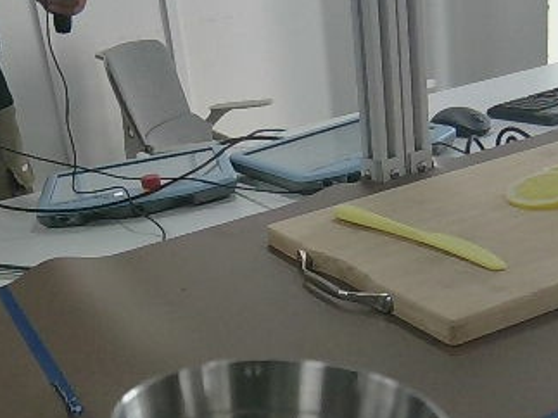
Is it pixel (363, 2) or pixel (80, 327) that's farther from the camera? pixel (363, 2)
From the camera, how far is pixel (216, 301)? Report lengths in mm. Just the number. 579
At what distance from the camera does pixel (282, 145) appear? Report lengths in mm. Just the number. 1311
Given pixel (436, 370) and pixel (313, 149), return the one farther from the camera. pixel (313, 149)
Distance between pixel (363, 2) and pixel (313, 149) please
Report lengths in mm. Just the number. 535
What's the depth of pixel (386, 278) in this frame? Report lengths in mm. Just the number. 544
